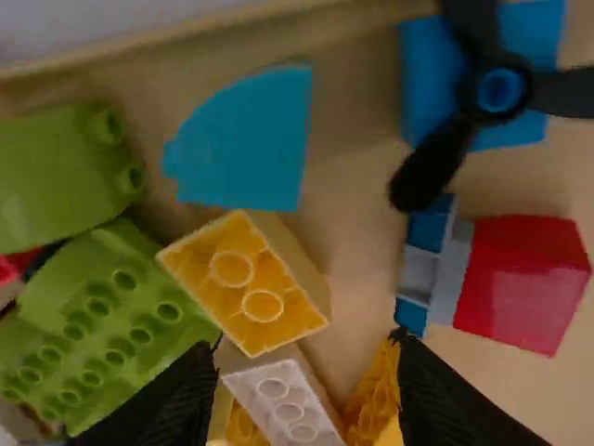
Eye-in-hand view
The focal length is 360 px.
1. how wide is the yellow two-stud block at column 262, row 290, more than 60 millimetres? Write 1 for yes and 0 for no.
0
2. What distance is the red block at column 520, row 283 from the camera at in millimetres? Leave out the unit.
104
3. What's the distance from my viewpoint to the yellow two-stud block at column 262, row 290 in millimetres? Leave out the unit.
112
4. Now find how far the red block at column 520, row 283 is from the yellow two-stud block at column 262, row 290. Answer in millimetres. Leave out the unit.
76
